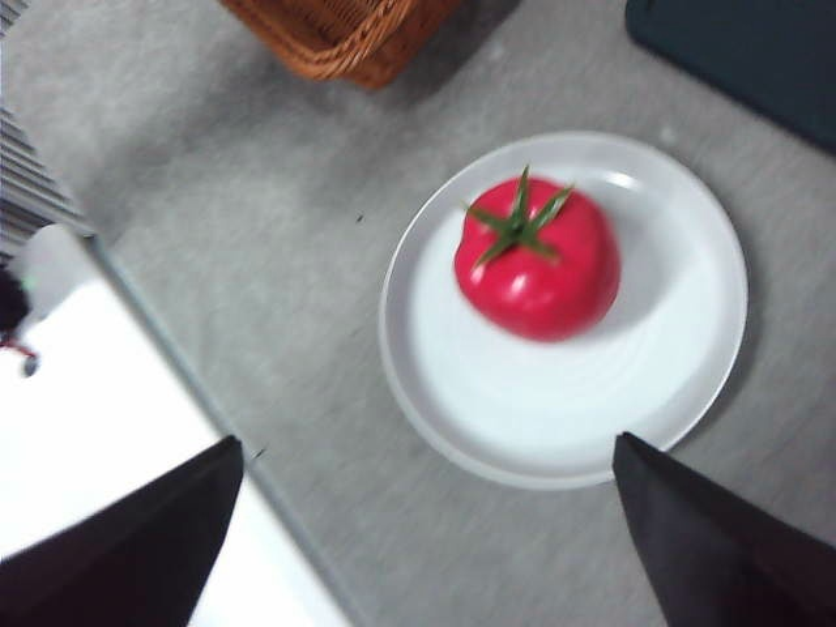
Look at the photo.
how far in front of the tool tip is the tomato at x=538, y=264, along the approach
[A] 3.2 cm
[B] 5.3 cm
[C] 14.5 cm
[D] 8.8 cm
[C]
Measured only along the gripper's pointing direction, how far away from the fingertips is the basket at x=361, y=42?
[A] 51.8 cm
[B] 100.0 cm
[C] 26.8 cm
[C]
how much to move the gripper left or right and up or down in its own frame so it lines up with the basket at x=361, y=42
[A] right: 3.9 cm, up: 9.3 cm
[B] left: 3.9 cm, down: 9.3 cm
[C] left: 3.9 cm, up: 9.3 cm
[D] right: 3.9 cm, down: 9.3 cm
[C]
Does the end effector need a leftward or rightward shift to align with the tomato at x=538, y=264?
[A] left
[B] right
[B]
